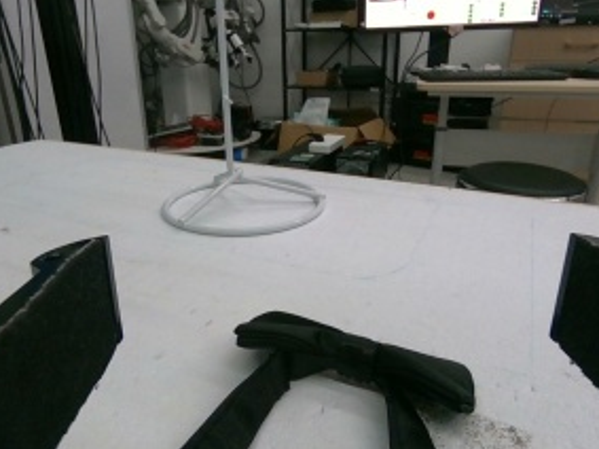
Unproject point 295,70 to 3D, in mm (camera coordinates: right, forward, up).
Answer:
(-36, 3602, 1193)

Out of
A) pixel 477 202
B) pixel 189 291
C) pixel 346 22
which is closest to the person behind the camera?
pixel 189 291

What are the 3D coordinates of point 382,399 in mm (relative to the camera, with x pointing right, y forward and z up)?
(34, 188, -72)

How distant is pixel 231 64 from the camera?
313.4cm

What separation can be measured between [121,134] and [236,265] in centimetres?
256.8

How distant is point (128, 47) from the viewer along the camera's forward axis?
100.33 inches

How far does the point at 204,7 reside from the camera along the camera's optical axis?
3.035 metres

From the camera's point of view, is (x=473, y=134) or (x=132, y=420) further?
(x=473, y=134)

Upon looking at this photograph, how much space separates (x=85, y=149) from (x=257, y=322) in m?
0.527

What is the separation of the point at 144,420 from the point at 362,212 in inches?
9.94

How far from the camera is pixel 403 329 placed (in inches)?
9.22

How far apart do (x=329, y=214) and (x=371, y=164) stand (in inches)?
59.94

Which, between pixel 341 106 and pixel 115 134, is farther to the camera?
pixel 341 106

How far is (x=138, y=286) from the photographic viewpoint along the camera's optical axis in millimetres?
273

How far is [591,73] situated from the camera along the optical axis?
1446mm

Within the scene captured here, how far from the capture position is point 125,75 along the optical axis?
2.561m

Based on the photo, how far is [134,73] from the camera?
2.617 meters

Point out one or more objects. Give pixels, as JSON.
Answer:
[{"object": "bow tie", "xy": [356, 365]}]
